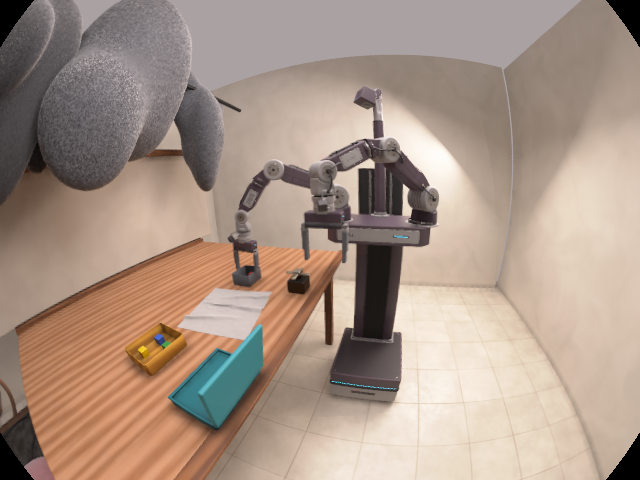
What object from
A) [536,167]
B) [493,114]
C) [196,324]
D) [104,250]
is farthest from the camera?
[493,114]

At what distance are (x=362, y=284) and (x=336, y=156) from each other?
79.9 cm

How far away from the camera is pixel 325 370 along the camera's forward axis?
1.357 meters

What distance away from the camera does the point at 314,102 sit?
219.1 centimetres

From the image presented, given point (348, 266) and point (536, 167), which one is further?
point (348, 266)

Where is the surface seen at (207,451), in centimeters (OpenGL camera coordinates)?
(-22.6, -42.6, -26.7)

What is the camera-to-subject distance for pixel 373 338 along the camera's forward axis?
1298 mm

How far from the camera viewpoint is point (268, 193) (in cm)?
266.1

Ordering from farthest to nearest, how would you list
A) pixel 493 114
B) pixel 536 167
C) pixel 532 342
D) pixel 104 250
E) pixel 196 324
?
pixel 493 114, pixel 536 167, pixel 532 342, pixel 104 250, pixel 196 324

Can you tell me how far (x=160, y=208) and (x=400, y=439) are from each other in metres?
2.374

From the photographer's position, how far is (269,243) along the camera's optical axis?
285.4cm

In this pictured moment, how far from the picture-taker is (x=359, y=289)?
123.1 cm

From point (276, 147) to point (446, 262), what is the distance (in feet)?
7.786

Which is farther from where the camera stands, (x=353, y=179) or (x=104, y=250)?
(x=353, y=179)

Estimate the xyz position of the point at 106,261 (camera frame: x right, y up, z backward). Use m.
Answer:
(-1.554, -0.156, -1.108)

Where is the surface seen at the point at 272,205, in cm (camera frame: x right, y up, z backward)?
(-58.1, 42.2, -269.0)

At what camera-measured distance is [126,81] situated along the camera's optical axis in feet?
1.966

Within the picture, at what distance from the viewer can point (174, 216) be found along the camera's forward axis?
1.765 meters

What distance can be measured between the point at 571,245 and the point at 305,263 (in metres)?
1.981

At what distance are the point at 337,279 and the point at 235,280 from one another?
1835 millimetres

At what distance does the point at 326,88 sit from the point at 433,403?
9.685ft

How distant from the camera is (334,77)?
6.698 ft

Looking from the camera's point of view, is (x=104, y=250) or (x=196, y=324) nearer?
(x=196, y=324)
